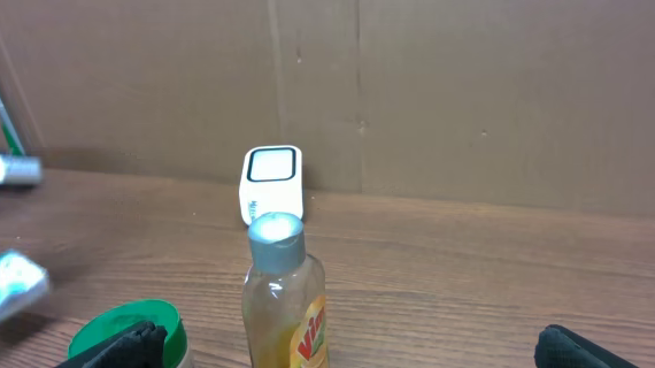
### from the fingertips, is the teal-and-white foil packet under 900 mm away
yes

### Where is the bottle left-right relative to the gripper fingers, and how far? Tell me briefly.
Estimate: 43 mm to the left.

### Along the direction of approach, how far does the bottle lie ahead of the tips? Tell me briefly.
99 mm more.

